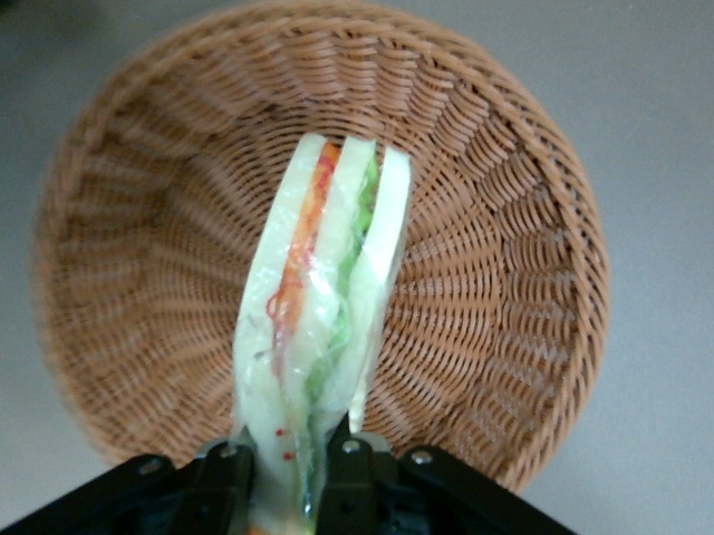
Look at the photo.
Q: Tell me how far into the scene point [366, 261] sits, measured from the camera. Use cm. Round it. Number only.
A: 14
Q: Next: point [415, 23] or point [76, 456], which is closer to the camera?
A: point [415, 23]
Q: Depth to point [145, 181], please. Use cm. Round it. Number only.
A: 24
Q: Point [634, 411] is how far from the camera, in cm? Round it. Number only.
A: 28
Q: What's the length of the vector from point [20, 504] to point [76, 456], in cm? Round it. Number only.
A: 6
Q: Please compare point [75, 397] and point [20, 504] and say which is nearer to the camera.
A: point [75, 397]
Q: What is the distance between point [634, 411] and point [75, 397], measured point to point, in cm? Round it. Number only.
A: 34
